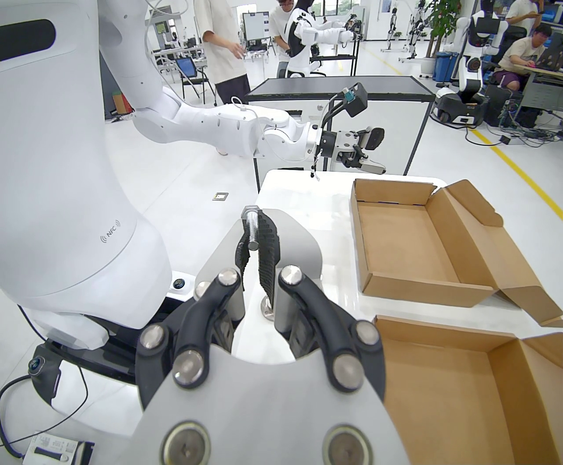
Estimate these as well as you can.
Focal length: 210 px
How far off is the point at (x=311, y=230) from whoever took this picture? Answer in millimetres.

549

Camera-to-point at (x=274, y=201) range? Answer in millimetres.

646

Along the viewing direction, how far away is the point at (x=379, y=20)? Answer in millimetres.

3568

